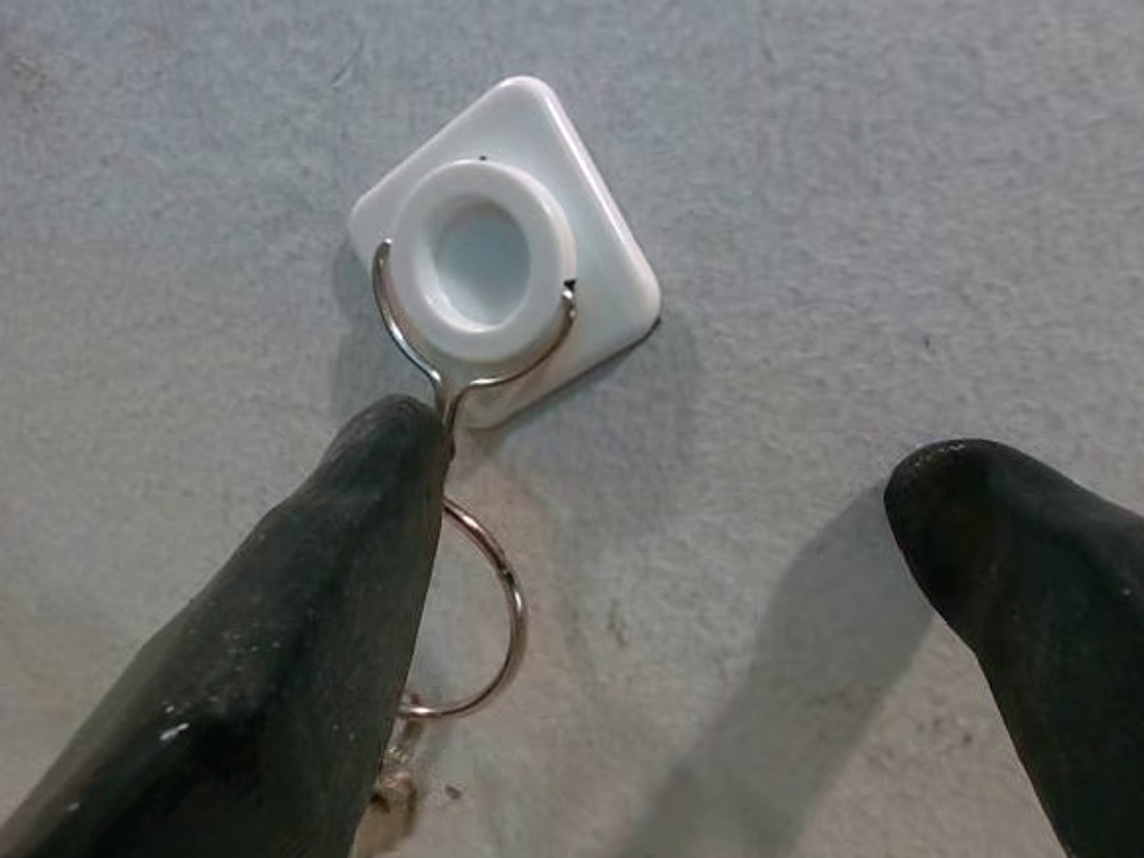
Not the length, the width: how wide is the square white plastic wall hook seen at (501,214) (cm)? 3.5
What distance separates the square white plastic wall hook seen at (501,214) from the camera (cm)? 11.3
